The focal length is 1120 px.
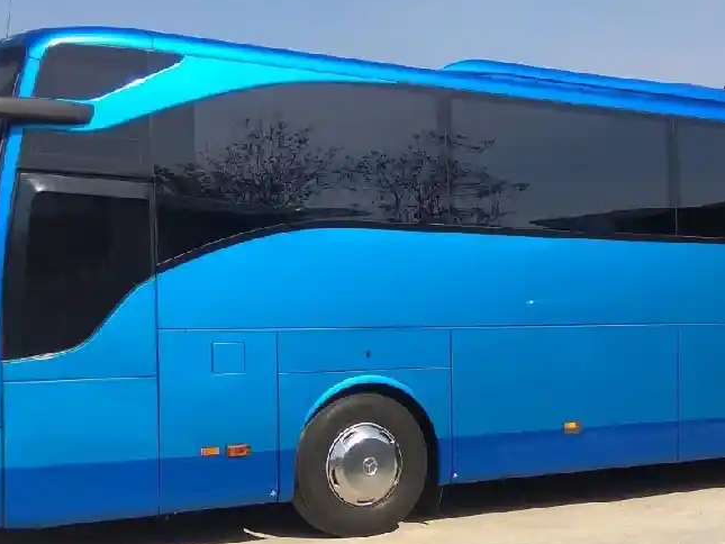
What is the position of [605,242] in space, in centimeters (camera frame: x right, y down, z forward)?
(199, -25, 908)

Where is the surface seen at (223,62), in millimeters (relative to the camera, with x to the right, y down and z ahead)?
(-916, -1390, 7613)

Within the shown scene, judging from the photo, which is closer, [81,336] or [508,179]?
[81,336]

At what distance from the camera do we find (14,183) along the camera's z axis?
273 inches

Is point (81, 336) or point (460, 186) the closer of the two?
point (81, 336)

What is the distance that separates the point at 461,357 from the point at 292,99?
7.55 feet

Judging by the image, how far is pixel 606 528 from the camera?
8380 mm

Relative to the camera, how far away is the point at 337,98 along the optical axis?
8.00m

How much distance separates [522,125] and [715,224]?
2.18m

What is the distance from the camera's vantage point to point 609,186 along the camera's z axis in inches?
359

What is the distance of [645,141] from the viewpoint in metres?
9.29

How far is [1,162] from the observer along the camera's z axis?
6.93 m

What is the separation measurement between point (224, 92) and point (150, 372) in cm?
191

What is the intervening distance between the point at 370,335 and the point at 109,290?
6.30ft

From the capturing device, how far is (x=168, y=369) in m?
7.33

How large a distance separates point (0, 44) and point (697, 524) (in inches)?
239

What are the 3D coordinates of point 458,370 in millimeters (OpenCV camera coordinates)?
(725, 745, 8450)

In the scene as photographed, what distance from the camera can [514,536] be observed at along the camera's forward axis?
814cm

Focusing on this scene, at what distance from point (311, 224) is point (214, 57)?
4.20 feet

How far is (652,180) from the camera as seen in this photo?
30.5 feet
